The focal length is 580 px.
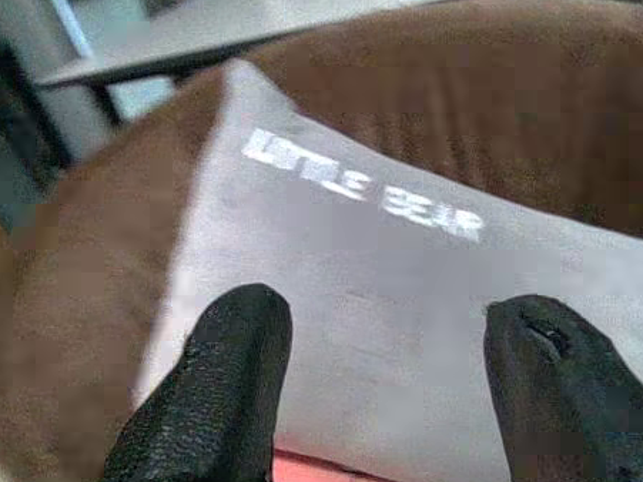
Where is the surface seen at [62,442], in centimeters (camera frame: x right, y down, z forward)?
(-24.5, 19.2, 54.5)

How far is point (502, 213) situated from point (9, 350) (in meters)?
0.46

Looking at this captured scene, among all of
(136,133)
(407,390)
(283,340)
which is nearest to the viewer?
(283,340)

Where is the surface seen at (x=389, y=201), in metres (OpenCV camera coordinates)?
(0.046, -0.026, 0.389)

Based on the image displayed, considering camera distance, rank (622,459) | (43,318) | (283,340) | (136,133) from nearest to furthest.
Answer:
(622,459) < (283,340) < (43,318) < (136,133)

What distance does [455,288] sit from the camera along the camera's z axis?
374mm

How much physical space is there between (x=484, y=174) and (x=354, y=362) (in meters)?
0.31

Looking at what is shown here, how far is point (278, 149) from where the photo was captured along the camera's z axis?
0.40 m

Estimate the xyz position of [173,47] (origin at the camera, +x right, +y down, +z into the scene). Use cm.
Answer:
(-23.0, -30.1, 92.8)

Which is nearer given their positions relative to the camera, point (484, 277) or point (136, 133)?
point (484, 277)

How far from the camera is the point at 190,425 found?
0.205 ft

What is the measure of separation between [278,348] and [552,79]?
22.01 inches

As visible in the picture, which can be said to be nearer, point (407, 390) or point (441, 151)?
point (407, 390)

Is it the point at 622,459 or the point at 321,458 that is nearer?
the point at 622,459

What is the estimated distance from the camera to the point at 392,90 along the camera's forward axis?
628 mm

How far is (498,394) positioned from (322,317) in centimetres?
28.2

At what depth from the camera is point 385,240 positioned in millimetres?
379

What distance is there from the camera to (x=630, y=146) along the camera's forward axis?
52.1 cm

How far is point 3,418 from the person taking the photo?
0.53 meters

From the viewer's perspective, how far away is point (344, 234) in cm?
38.0

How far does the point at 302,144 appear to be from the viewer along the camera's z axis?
404mm

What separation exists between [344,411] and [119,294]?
1.050 ft

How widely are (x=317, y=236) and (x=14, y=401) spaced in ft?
1.16
